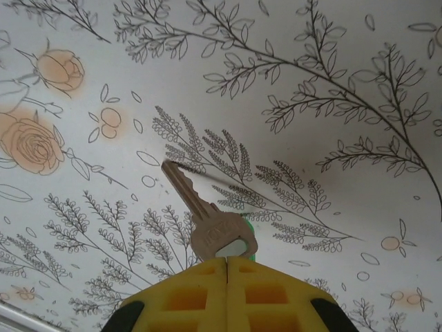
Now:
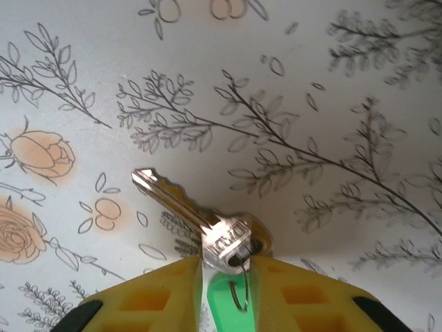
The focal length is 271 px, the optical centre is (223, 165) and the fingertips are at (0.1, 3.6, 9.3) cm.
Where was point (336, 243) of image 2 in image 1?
[302, 143]
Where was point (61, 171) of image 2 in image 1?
[74, 85]
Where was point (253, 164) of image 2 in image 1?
[223, 68]
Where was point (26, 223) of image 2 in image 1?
[48, 135]
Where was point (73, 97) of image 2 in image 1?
[81, 18]
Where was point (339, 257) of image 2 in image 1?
[307, 157]
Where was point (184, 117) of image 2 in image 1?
[164, 29]
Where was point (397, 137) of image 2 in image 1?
[338, 34]
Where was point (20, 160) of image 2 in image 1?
[44, 76]
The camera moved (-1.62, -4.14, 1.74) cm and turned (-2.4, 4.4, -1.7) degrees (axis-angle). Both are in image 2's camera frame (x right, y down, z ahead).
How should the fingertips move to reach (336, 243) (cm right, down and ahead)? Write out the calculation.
Same point in image 1: (302, 143)
Lens distortion: small
Without the rotation = (302, 143) rotated by (2.4, -4.4, 1.7) degrees = (281, 134)
Disparity in y = 134 − 243 = -109 px
Pixels from centre = 134 − 165 = -31 px
Depth = (focal length × move down − pixels from centre × move ahead) / disparity = (271 × (-4.14) − (-31) × 1.74) / (-109) = (-1121.94 − (-53.94)) / (-109) = -1068 / (-109) = 9.8 cm
Right of the camera = (x − centre x) × depth / focal length = (336 − 223) × 9.8 / 271 = 4.1 cm
Down from the camera = (y − centre y) × depth / focal length = (243 − 165) × 9.8 / 271 = 2.8 cm
From the fingertips = (right, down, depth) − fingertips = (4.1, 2.8, 9.8) − (0.1, 3.6, 9.3) = (4.0, -0.8, 0.5) cm
Between the fingers? maybe
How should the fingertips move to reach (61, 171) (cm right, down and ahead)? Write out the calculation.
Same point in image 1: (74, 85)
Lens distortion: small
Without the rotation = (74, 85) rotated by (2.4, -4.4, 1.7) degrees = (46, 63)
Disparity in y = 63 − 171 = -108 px
Pixels from centre = 63 − 165 = -102 px
Depth = (focal length × move down − pixels from centre × move ahead) / disparity = (271 × (-4.14) − (-102) × 1.74) / (-108) = (-1121.94 − (-177.48)) / (-108) = -944.46 / (-108) = 8.7 cm
Right of the camera = (x − centre x) × depth / focal length = (61 − 223) × 8.7 / 271 = -5.2 cm
Down from the camera = (y − centre y) × depth / focal length = (171 − 165) × 8.7 / 271 = 0.2 cm
From the fingertips = (right, down, depth) − fingertips = (-5.2, 0.2, 8.7) − (0.1, 3.6, 9.3) = (-5.3, -3.4, -0.6) cm
Between the fingers? no
